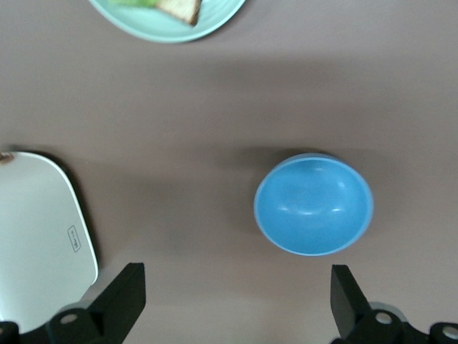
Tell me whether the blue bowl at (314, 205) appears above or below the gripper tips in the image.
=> Above.
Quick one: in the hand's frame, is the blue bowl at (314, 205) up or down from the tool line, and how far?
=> Down by 31 millimeters.
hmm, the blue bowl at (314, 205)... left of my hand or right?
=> Right.
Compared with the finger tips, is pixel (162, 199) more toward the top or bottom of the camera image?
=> Top.
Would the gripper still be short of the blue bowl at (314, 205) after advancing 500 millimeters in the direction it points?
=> No.
